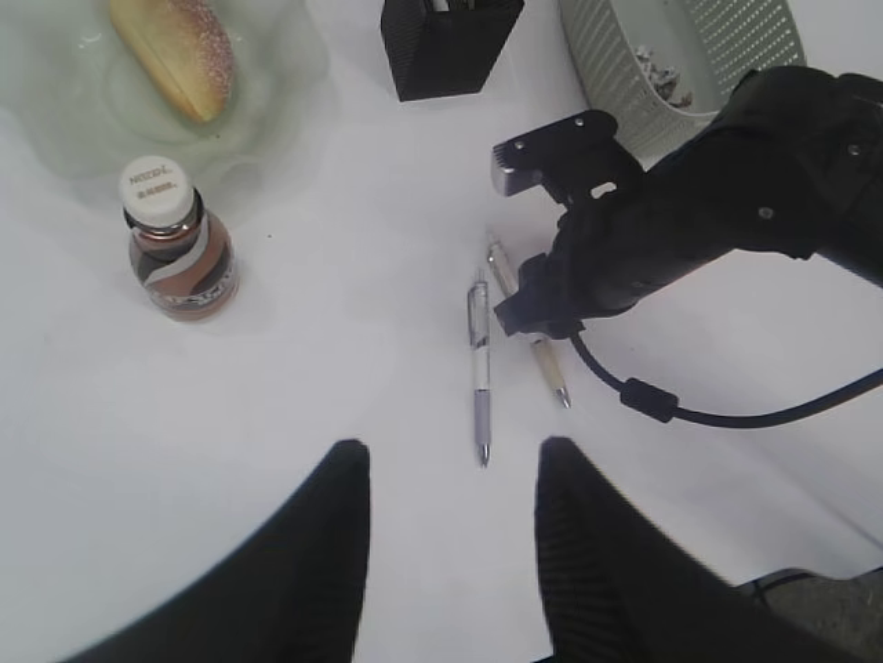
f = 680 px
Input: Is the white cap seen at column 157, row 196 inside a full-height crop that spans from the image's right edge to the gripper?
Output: No.
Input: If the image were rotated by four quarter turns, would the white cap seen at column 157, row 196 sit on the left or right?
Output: Left.
